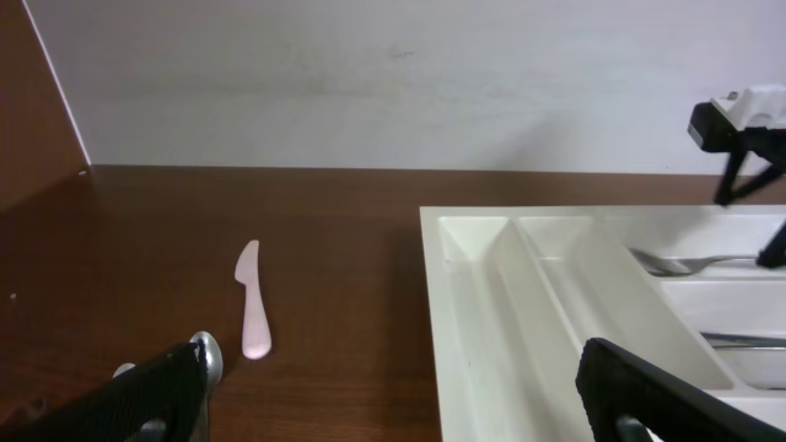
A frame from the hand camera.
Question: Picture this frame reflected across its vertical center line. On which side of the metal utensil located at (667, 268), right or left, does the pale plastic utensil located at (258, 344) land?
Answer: right

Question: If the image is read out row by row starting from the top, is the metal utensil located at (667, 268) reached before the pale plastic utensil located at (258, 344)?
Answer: yes

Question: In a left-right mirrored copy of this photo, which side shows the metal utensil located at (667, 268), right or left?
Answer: left

